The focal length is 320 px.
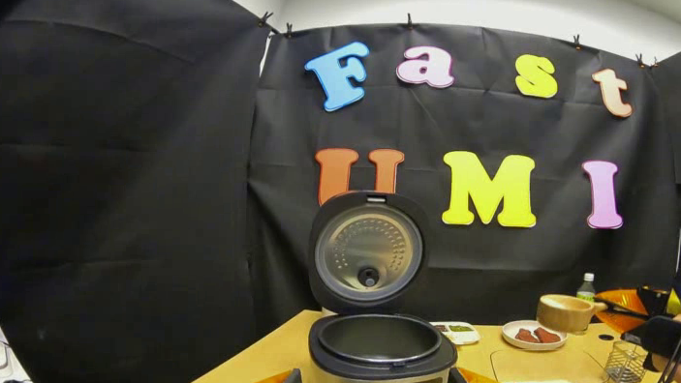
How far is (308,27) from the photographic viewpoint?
1.320 meters

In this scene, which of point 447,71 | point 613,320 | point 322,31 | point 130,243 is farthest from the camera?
point 322,31

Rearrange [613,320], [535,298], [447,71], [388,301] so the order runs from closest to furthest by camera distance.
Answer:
1. [613,320]
2. [388,301]
3. [535,298]
4. [447,71]

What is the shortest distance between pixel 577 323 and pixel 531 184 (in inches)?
33.83

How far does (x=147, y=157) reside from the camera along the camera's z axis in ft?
2.726

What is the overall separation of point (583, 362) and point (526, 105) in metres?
1.047

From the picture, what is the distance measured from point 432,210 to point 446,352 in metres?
0.735

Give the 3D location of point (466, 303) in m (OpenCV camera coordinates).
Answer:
(0.433, 0.435, 0.938)

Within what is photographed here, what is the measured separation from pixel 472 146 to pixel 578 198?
473mm

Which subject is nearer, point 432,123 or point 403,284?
point 403,284

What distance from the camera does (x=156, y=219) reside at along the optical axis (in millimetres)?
845

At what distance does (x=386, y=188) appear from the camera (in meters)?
1.099

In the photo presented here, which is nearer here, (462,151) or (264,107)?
(462,151)

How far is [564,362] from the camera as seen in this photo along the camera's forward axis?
18.40 inches

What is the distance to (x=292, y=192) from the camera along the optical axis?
115.2cm

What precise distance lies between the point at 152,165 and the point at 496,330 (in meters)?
1.203

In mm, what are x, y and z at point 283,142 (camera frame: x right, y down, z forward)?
(-229, -223, 1204)

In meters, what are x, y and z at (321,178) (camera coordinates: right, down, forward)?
(-0.073, -0.056, 1.153)

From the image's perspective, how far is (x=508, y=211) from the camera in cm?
97.9

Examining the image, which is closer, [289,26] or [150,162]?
[150,162]

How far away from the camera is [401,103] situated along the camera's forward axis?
114.7 cm

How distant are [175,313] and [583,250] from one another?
4.812 ft

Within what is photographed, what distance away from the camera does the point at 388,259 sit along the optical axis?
0.527 meters
